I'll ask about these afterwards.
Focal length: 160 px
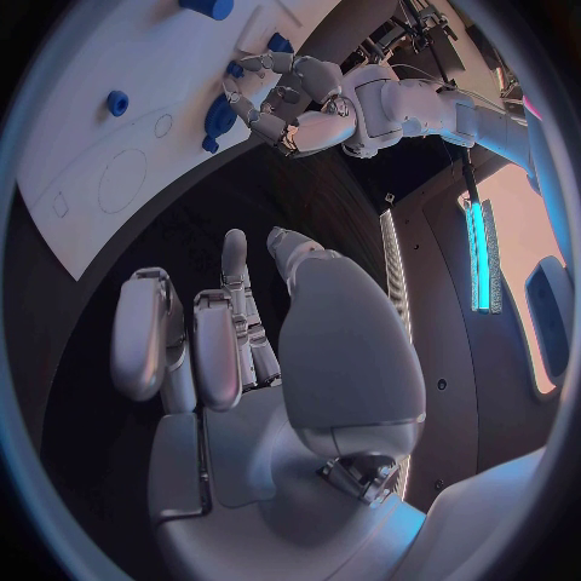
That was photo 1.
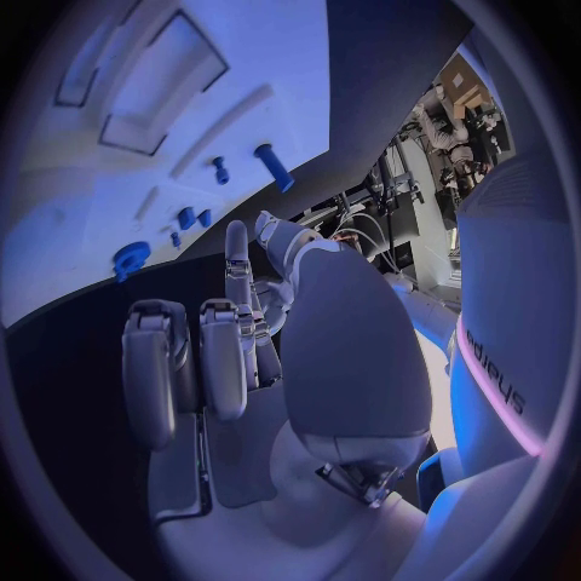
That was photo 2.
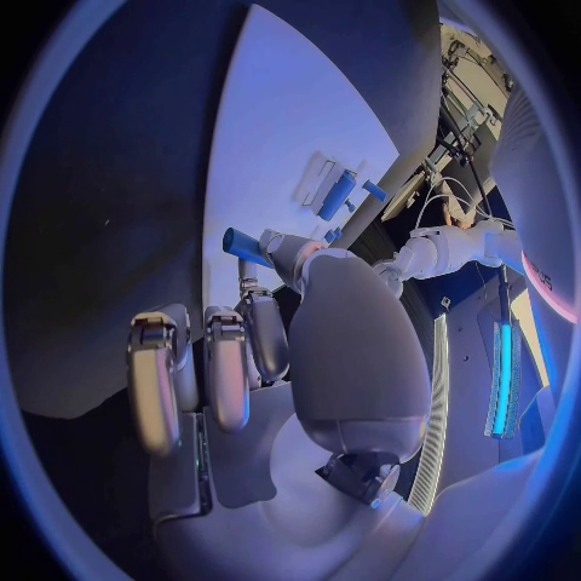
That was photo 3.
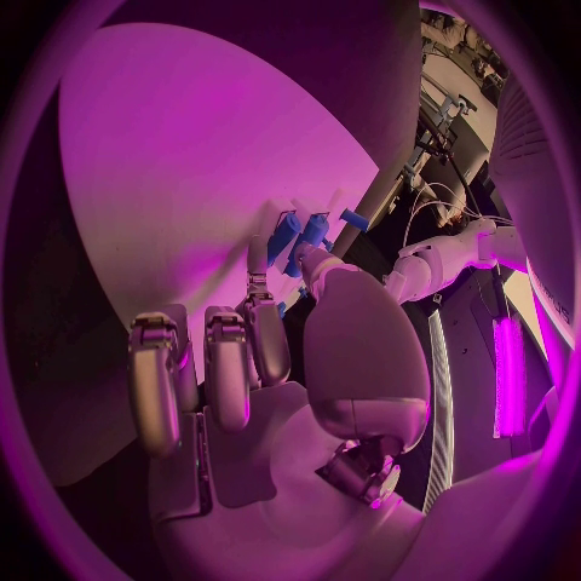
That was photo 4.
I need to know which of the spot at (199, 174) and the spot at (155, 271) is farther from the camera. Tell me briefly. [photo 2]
The spot at (155, 271), it's more distant.
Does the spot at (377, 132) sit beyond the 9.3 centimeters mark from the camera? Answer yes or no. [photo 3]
Yes.
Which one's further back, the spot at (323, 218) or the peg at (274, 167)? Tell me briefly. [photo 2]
The spot at (323, 218) sits farther back.
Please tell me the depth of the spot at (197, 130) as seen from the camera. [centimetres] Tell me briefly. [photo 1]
16.3 centimeters or so.
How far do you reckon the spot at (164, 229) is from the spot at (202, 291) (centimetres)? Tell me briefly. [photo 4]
Straight line: 6.0 centimeters.
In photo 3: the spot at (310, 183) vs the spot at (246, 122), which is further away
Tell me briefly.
The spot at (310, 183) is deeper.
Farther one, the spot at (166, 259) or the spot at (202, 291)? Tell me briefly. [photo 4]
My answer is the spot at (202, 291).
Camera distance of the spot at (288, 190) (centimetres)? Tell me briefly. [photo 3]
Maybe 16.6 centimeters.
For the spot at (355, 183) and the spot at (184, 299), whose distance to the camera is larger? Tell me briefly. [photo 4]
The spot at (355, 183).
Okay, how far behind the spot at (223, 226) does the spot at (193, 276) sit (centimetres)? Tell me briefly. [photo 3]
Approximately 3.0 centimeters.
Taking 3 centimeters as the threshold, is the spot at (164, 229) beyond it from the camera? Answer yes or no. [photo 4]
Yes.
